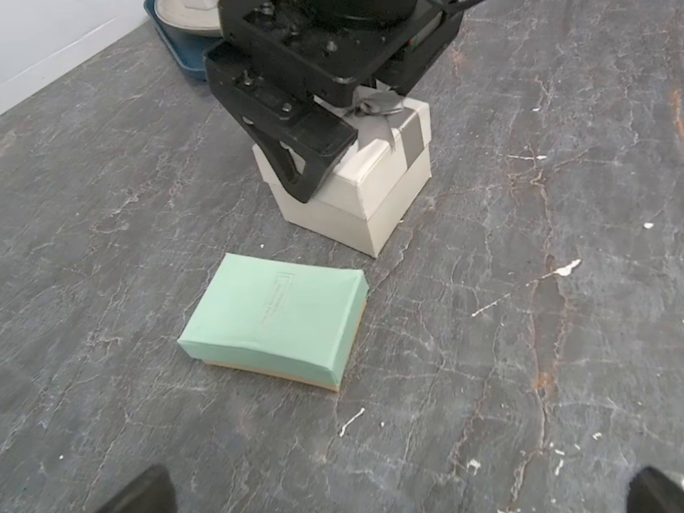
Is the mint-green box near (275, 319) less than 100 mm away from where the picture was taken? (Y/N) N
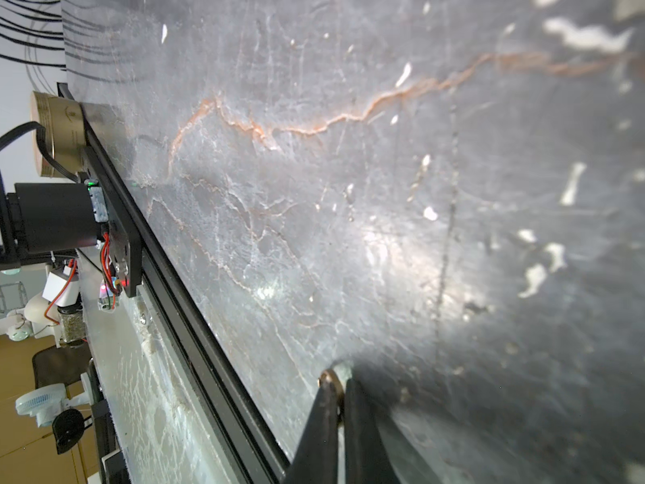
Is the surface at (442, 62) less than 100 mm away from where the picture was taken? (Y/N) Y
